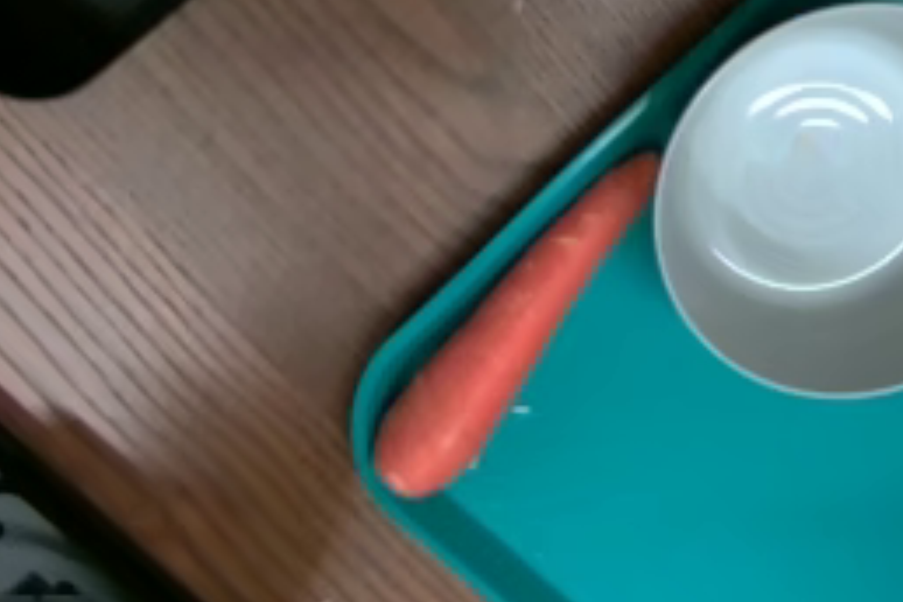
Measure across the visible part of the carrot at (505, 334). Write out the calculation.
True span ~ 13.0 cm
Edge pixels: (394, 487), (633, 158)
Span in the image = sqrt((633 - 394)**2 + (487 - 158)**2) = 407 px
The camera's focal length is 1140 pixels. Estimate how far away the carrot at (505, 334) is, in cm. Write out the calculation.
Depth = focal length * true span / span in the image = 1140 * 13.0 / 407 = 36.4 cm
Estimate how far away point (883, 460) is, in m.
0.406
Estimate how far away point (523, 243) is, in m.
0.365
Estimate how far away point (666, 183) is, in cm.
34.7
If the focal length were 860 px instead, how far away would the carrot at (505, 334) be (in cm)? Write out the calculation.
Depth = focal length * true span / span in the image = 860 * 13.0 / 407 = 27.5 cm
